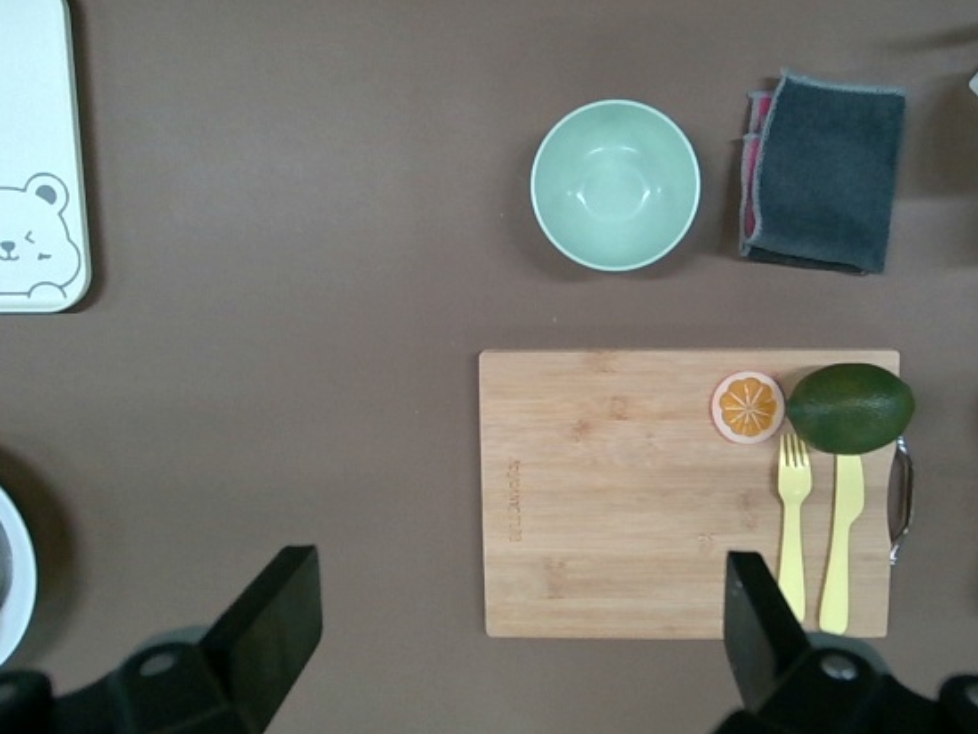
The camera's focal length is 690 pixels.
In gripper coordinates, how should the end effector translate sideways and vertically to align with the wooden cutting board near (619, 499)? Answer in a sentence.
In the end effector's frame, pointing the fingers straight at the wooden cutting board near (619, 499) calls for a shift of 5.0 cm right and 13.1 cm down.
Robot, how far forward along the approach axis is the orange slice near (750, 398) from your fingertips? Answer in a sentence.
Depth-wise, along the approach, the orange slice near (750, 398) lies in front of the fingers by 36.6 cm.
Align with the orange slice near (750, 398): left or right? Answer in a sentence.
With the gripper as reference, the orange slice near (750, 398) sits to the right.
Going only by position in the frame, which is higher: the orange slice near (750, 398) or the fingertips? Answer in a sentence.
The orange slice near (750, 398) is higher in the frame.
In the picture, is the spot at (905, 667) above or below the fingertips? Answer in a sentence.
In the picture, the spot at (905, 667) is below the fingertips.
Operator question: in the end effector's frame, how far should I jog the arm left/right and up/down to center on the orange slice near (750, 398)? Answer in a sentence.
To line the gripper up with the orange slice near (750, 398) in its own frame, it should move 15.1 cm right and 4.6 cm down.
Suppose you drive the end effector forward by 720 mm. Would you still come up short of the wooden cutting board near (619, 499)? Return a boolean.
False
